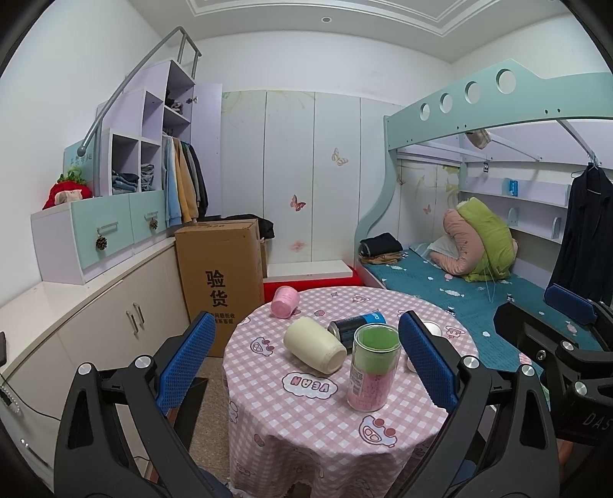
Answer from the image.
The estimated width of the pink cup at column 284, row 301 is 6.5 cm.
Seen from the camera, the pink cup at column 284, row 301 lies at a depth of 56.8 cm.
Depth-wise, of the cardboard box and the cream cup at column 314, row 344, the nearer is the cream cup.
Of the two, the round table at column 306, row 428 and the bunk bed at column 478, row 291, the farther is the bunk bed.
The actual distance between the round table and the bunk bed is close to 144.4 cm.
